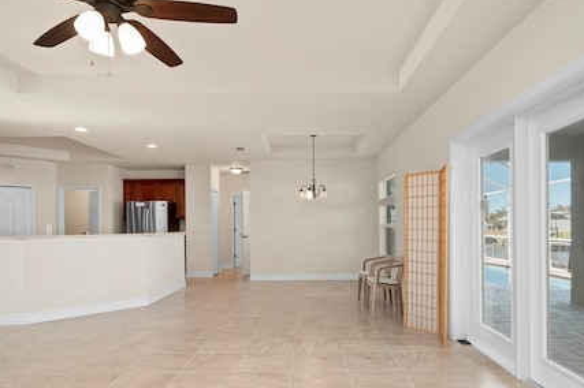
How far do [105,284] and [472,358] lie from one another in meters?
4.93

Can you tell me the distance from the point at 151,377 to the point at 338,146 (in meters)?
5.72

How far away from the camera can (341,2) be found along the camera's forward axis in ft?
8.93

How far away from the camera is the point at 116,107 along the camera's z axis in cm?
449

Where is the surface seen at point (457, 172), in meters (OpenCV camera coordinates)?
(1.79, -0.22, 3.76)

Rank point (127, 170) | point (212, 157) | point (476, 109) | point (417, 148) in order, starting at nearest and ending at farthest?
point (476, 109), point (417, 148), point (212, 157), point (127, 170)

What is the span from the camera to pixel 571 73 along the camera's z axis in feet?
6.73

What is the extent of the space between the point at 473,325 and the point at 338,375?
64.2 inches

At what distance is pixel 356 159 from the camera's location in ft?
26.7

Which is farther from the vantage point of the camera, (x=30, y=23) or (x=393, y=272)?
(x=393, y=272)

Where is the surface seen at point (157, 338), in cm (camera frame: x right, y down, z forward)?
(-152, 165, 394)

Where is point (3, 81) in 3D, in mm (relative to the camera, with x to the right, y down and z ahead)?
(-3012, -1160, 3898)

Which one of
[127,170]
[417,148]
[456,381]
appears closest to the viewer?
[456,381]

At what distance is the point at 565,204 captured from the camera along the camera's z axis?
2.42m

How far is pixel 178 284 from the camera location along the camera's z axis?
704 cm

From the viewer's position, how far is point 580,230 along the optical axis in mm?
2298

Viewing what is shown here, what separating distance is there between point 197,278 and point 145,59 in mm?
6089

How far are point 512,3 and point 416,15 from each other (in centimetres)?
72

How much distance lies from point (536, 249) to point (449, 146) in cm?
156

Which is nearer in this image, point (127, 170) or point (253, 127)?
point (253, 127)

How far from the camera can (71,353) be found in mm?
3512

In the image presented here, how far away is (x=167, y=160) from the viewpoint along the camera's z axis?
8.17 metres

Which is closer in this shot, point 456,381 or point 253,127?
point 456,381
